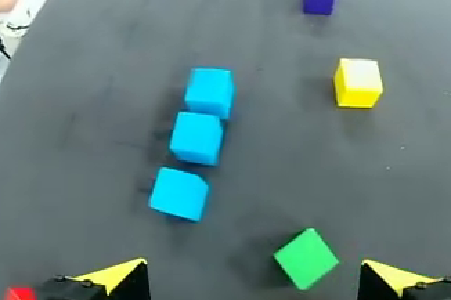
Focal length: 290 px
Prompt: What's the camera depth reading for the green cube at (305, 259), in mm?
Response: 175 mm

Prompt: What's the camera depth reading for the blue cube at (179, 194), in mm?
Response: 194 mm

Prompt: Width of the green cube at (305, 259) please. Use mm.
Response: 32 mm

Prompt: how far is it the green cube at (305, 259) to the blue cube at (179, 194)
Use mm.
Response: 94 mm

